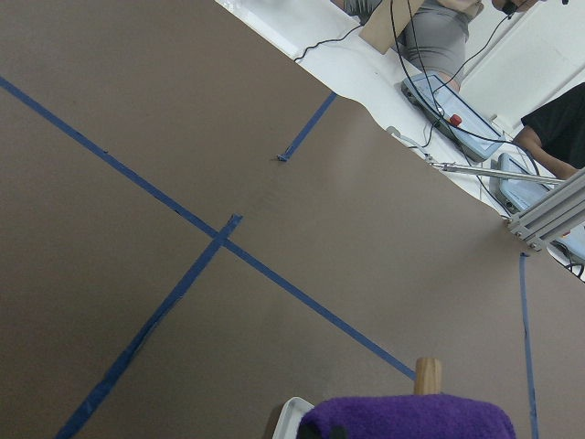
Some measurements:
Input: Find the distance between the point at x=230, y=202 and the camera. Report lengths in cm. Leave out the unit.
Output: 44.4
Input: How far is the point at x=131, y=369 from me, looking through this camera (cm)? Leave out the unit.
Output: 30.3
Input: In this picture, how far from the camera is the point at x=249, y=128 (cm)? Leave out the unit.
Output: 53.4
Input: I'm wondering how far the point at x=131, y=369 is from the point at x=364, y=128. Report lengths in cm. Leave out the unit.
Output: 51.0
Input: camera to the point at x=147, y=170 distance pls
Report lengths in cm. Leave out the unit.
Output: 41.6
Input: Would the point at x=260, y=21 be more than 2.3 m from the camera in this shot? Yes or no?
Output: no
